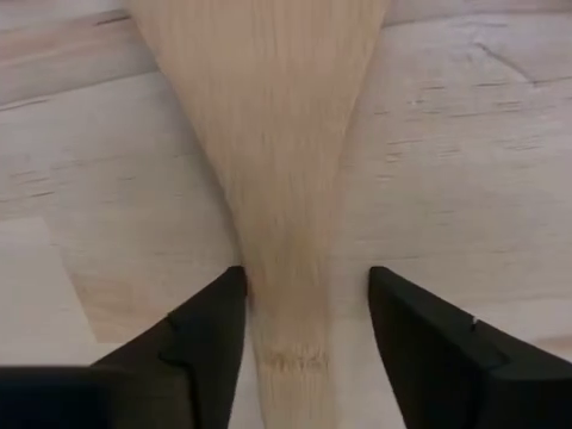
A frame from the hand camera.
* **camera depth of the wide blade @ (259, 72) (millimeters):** 75
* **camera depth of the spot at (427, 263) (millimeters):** 88
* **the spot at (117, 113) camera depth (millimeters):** 77
